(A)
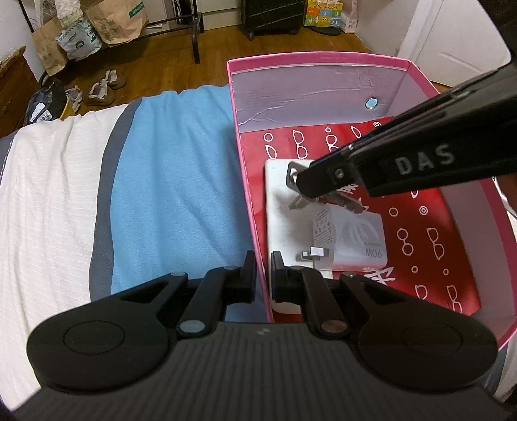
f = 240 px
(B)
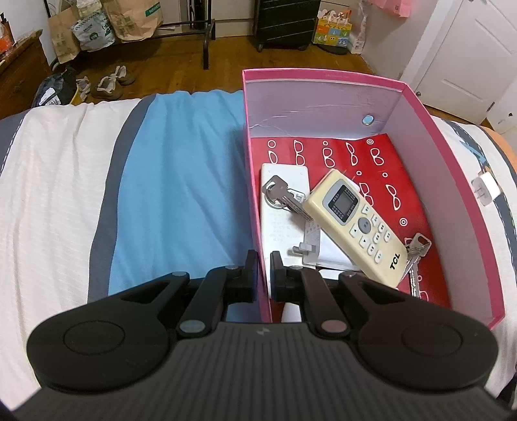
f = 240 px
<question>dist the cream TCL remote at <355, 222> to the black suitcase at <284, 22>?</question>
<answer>134.6cm</answer>
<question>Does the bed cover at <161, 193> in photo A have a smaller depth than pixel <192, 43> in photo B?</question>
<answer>Yes</answer>
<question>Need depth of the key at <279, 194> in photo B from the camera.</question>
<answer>23.6cm</answer>
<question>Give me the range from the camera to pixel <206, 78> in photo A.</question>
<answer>98.3cm</answer>
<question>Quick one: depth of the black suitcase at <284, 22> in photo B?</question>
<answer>108.2cm</answer>
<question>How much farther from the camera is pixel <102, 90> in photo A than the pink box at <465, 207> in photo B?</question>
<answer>68.4cm</answer>
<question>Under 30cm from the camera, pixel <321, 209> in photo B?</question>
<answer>Yes</answer>
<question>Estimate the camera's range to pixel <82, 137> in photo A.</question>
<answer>28.3cm</answer>
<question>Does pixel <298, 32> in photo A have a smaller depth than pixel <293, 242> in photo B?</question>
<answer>No</answer>
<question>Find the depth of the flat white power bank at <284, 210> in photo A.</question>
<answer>21.1cm</answer>
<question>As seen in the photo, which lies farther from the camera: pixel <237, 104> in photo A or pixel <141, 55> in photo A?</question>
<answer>Pixel <141, 55> in photo A</answer>
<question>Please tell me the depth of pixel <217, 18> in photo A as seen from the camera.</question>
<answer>115.2cm</answer>
